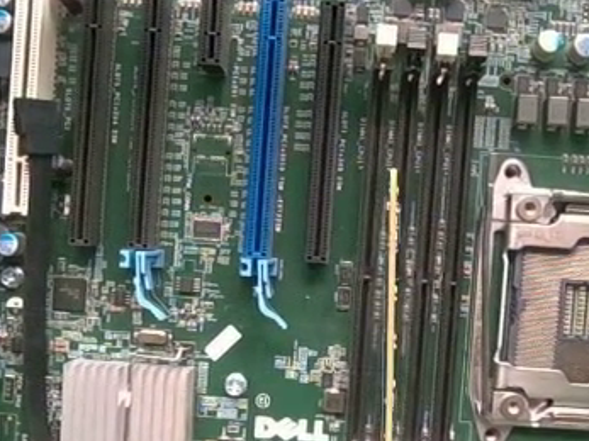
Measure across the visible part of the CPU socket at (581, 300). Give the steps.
Actual span: about 8.3 cm
Edge pixels: (574, 429), (588, 194)
Span in pixels = sqrt((588 - 574)^2 + (429 - 194)^2) = 235 px
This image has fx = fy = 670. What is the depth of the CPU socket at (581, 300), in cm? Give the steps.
Depth = focal length * actual span / span in pixels = 670 * 8.3 / 235 = 23.7 cm
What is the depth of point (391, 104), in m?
0.234
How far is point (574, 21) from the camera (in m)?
0.235
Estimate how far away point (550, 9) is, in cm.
23.5
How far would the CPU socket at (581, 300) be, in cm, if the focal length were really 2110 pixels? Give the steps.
Depth = focal length * actual span / span in pixels = 2110 * 8.3 / 235 = 74.5 cm
